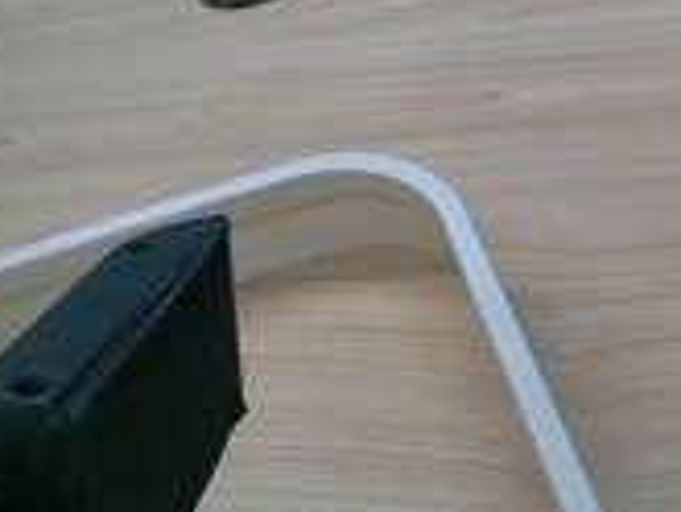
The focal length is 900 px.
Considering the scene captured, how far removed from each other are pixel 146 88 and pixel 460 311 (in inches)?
6.72

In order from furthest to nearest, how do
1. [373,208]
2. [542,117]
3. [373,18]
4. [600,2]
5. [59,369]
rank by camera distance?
[373,18]
[600,2]
[542,117]
[373,208]
[59,369]

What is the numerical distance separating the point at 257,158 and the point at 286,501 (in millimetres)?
125

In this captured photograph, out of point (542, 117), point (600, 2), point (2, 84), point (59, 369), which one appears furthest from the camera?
point (2, 84)

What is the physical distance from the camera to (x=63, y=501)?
70 millimetres

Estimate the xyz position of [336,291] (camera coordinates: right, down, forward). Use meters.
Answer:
(0.000, 0.009, 0.241)

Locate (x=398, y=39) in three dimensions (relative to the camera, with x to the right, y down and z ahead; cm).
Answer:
(2.2, -7.8, 32.2)

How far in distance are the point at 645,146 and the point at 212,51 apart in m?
0.17

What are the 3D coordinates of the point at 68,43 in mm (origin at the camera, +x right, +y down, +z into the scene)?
(-109, -87, 382)

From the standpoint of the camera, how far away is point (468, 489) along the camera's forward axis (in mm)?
190

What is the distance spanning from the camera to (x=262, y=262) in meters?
0.25

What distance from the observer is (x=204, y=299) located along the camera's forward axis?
92 millimetres

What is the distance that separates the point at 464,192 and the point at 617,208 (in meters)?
0.04

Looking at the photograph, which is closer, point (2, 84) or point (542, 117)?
point (542, 117)

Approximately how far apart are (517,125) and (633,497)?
0.418ft

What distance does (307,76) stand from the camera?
0.32 metres

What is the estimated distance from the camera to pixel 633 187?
23.7 cm

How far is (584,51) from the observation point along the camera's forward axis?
0.942 ft

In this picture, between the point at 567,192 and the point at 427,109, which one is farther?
the point at 427,109

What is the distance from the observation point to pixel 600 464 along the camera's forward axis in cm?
18.5

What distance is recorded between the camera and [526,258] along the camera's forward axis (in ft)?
0.76

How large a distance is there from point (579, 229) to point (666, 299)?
3.3 cm

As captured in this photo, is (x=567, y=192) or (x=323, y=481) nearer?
(x=323, y=481)
